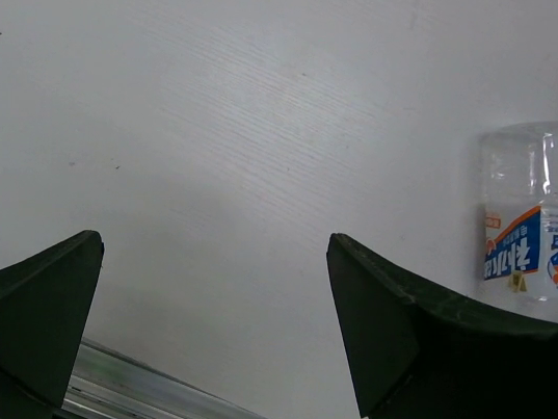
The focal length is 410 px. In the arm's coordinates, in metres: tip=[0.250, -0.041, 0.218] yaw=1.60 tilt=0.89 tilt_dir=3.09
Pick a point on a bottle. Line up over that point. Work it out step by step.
Bottle: at (524, 155)
Where the gripper would land: (200, 214)
Error right in the image ≈ 0.296 m
Error up in the image ≈ 0.053 m
Image right, in the arm's axes = (cos(yaw), sin(yaw)) = (cos(1.60), sin(1.60)) = (-0.029, 1.000)
Image up, in the arm's axes = (-sin(yaw), cos(yaw)) = (-1.000, -0.029)
Move = error right × image right + error up × image up = 0.296 × (-0.029, 1.000) + 0.053 × (-1.000, -0.029) = (-0.062, 0.294) m
Target = tip + move = (0.250, -0.041) + (-0.062, 0.294) = (0.188, 0.253) m
Distance to move = √((-0.062)² + 0.294²) = 0.300 m
Lined up already (within 0.02 m)? 0.300 ≥ 0.02, so no
